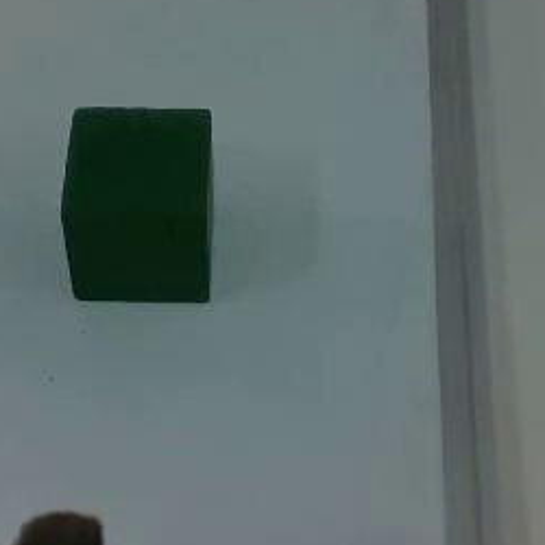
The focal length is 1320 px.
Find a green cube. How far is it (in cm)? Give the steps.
Pixel: (140, 168)
Edges: (135, 301), (139, 110)
Size in pixels = √((139 - 135)² + (301 - 110)²) = 191 px
Real size ≈ 6.7 cm
Depth = focal length × real size / size in pixels = 1320 × 6.7 / 191 = 46.3 cm
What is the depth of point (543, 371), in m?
0.443
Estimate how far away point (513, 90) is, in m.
0.527
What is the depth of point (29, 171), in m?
0.513
